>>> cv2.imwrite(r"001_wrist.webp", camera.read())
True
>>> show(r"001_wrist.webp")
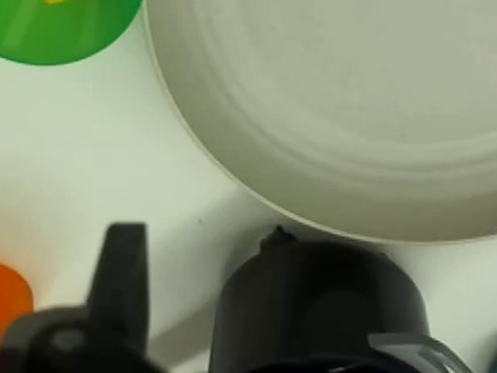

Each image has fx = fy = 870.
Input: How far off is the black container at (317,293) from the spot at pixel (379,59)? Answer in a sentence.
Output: I get 4.4 inches.
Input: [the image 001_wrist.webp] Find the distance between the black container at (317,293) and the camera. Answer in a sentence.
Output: Its depth is about 16.0 inches.
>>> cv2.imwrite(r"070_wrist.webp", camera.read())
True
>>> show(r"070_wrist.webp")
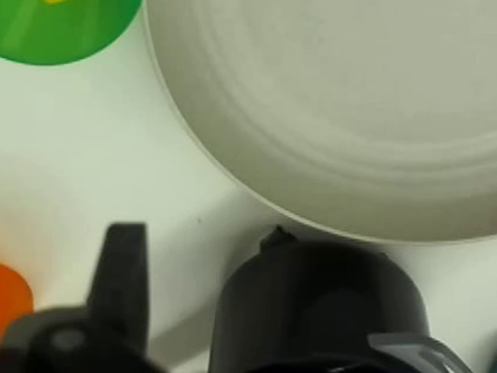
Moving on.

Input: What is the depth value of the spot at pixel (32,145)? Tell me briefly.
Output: 16.4 inches or so.
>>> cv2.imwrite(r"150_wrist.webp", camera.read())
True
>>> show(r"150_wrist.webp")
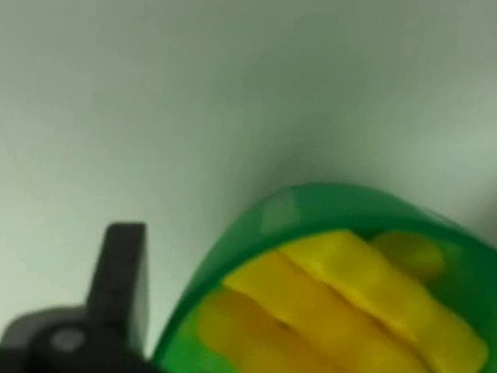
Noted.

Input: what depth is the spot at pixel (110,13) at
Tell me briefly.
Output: Roughly 8.1 inches.
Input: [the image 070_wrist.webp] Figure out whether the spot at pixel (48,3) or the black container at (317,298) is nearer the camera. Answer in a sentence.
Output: The spot at pixel (48,3) is closest.
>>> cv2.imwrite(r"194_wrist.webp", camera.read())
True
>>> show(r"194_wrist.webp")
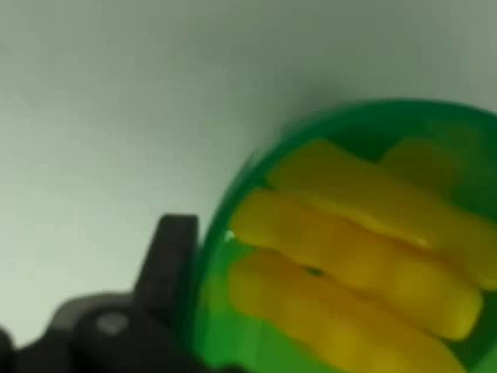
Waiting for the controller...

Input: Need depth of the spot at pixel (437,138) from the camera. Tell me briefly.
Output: Roughly 6.3 inches.
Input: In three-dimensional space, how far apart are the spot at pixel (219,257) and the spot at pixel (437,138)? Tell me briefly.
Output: ~1.8 inches
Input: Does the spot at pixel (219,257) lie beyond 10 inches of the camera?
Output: no
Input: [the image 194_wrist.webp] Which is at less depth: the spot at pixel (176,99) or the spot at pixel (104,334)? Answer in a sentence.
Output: The spot at pixel (104,334) is closer.
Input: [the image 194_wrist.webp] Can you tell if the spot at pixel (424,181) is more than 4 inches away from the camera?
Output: yes
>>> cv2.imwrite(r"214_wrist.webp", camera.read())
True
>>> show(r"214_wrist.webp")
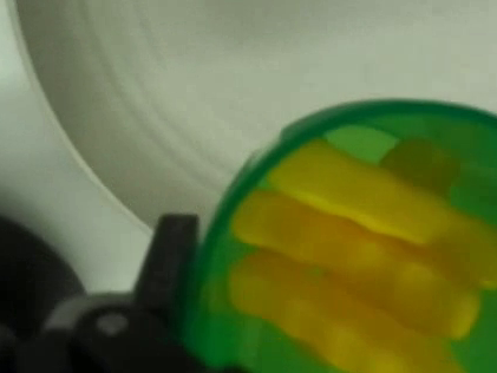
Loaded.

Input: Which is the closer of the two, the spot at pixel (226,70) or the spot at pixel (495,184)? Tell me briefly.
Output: the spot at pixel (495,184)
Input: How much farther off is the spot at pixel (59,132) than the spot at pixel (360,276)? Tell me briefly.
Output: 3.9 inches behind.
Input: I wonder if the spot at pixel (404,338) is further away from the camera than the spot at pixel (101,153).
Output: no
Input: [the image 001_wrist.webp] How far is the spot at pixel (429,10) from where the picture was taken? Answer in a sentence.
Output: The camera is 14.8 inches from the spot at pixel (429,10).
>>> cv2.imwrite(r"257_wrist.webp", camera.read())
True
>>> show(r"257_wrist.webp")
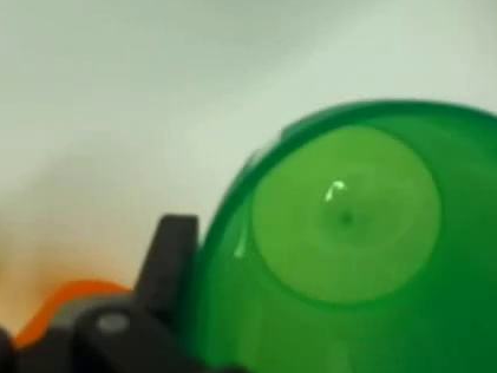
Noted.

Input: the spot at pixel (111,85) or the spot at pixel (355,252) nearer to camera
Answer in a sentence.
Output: It looks like the spot at pixel (355,252) is nearer.
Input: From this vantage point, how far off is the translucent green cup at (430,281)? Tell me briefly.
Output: Somewhere near 6.6 inches.
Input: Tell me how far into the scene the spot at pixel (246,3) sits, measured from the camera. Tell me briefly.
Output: Roughly 10.8 inches.
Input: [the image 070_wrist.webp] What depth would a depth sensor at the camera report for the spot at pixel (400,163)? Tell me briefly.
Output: 16.2 inches.
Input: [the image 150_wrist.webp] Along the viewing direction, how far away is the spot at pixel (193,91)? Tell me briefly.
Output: About 8.3 inches.
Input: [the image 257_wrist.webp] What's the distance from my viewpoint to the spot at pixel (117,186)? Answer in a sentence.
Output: I'd say 12.7 inches.
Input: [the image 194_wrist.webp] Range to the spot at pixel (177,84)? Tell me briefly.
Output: 8.1 inches or so.
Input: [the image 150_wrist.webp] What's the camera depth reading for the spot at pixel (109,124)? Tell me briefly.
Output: 8.4 inches from the camera.
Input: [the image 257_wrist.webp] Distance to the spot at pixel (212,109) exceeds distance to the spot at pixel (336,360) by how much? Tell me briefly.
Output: Roughly 5.2 inches farther from the camera.
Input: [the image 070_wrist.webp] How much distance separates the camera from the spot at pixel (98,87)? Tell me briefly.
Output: 15.8 inches, roughly.
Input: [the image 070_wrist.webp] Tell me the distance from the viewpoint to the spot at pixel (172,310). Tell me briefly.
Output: Somewhere near 19.0 inches.
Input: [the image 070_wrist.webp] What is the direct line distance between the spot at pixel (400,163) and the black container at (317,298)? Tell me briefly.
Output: Roughly 2.9 inches.
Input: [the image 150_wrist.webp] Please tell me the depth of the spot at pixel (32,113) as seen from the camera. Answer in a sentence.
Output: The depth is 8.3 inches.
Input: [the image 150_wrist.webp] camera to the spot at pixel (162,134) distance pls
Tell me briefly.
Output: Looks like 8.4 inches.
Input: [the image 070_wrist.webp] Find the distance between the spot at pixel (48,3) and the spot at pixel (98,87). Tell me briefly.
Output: About 3.5 inches apart.
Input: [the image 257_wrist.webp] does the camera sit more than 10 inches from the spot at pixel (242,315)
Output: no
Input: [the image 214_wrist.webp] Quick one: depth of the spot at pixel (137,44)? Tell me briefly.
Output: 11.2 inches from the camera.
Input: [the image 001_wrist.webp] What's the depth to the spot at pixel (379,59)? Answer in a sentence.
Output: Its depth is about 15.3 inches.
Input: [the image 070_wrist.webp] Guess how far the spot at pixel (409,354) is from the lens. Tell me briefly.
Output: Approximately 14.9 inches.
